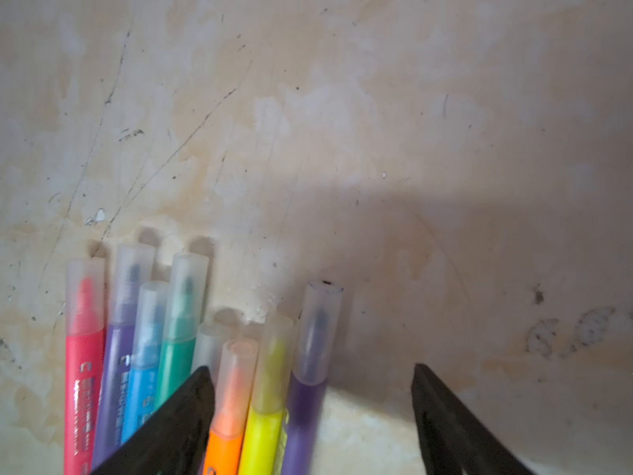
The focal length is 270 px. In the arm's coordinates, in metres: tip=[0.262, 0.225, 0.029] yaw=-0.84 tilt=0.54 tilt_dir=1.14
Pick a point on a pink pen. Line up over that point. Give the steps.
Pink pen: pixel (84, 322)
Spot straight below the gripper: (325, 358)
Error right in the image ≈ -0.125 m
Error up in the image ≈ 0.007 m
Image right, in the arm's axes = (cos(yaw), sin(yaw)) = (cos(-0.84), sin(-0.84)) = (0.667, -0.745)
Image up, in the arm's axes = (-sin(yaw), cos(yaw)) = (0.745, 0.667)
Move = error right × image right + error up × image up = -0.125 × (0.667, -0.745) + 0.007 × (0.745, 0.667) = (-0.078, 0.098) m
Target = tip + move = (0.262, 0.225) + (-0.078, 0.098) = (0.184, 0.323) m
Length of the move = √((-0.078)² + 0.098²) = 0.125 m
Lined up to begin with (within 0.02 m)? 0.125 ≥ 0.02, so no
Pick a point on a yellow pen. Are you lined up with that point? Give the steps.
Yellow pen: pixel (279, 330)
Spot straight below the gripper: (325, 358)
Error right in the image ≈ -0.021 m
Error up in the image ≈ 0.009 m
Image right, in the arm's axes = (cos(yaw), sin(yaw)) = (cos(-0.84), sin(-0.84)) = (0.667, -0.745)
Image up, in the arm's axes = (-sin(yaw), cos(yaw)) = (0.745, 0.667)
Move = error right × image right + error up × image up = -0.021 × (0.667, -0.745) + 0.009 × (0.745, 0.667) = (-0.007, 0.022) m
Target = tip + move = (0.262, 0.225) + (-0.007, 0.022) = (0.255, 0.247) m
Length of the move = √((-0.007)² + 0.022²) = 0.023 m
Lined up (within 0.02 m)? 0.023 ≥ 0.02, so no
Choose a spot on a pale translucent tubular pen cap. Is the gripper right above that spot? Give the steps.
Pale translucent tubular pen cap: pixel (84, 295)
Spot straight below the gripper: (325, 358)
Error right in the image ≈ -0.126 m
Error up in the image ≈ 0.021 m
Image right, in the arm's axes = (cos(yaw), sin(yaw)) = (cos(-0.84), sin(-0.84)) = (0.667, -0.745)
Image up, in the arm's axes = (-sin(yaw), cos(yaw)) = (0.745, 0.667)
Move = error right × image right + error up × image up = -0.126 × (0.667, -0.745) + 0.021 × (0.745, 0.667) = (-0.068, 0.108) m
Target = tip + move = (0.262, 0.225) + (-0.068, 0.108) = (0.194, 0.333) m
Length of the move = √((-0.068)² + 0.108²) = 0.128 m
Lined up (within 0.02 m)? 0.128 ≥ 0.02, so no
